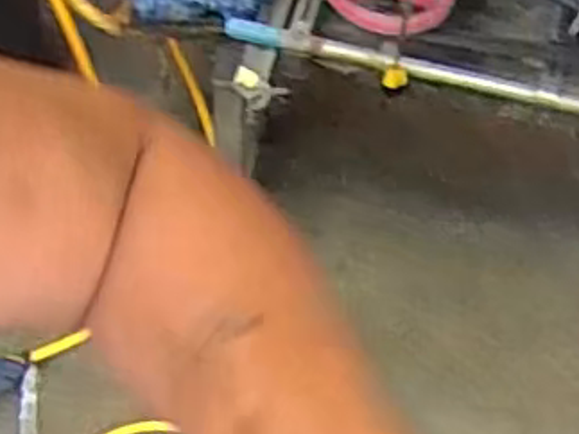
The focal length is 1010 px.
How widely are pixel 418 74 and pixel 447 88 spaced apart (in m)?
0.049

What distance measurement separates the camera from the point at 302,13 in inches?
58.25

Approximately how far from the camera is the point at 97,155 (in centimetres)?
36.6

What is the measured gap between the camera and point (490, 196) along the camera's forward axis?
1.978 metres

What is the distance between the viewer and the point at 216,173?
0.390 metres

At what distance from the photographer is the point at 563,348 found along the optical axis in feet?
5.298

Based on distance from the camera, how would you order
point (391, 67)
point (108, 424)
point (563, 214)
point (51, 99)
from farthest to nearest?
point (563, 214), point (108, 424), point (391, 67), point (51, 99)

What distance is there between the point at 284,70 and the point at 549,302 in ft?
1.965

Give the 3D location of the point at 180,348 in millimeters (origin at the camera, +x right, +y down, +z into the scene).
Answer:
(-38, 45, 350)

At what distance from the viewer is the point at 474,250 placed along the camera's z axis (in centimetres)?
174.1

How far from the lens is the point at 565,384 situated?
1591 millimetres

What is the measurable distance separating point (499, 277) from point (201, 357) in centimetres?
136.2

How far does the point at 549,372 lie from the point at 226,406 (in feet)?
4.449

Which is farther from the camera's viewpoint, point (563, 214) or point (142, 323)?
point (563, 214)

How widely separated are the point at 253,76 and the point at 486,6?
371mm

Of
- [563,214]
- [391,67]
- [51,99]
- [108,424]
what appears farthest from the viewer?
[563,214]

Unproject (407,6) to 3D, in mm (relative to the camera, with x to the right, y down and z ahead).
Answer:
(160, -284, 1373)

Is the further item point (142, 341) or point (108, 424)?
point (108, 424)

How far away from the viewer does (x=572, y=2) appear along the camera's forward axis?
129.0cm

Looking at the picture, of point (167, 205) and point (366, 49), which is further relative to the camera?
point (366, 49)

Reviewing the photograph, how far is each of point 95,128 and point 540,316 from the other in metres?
1.377

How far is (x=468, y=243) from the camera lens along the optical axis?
1769 mm

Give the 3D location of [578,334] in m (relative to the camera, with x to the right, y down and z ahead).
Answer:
(0.476, 0.193, 1.636)
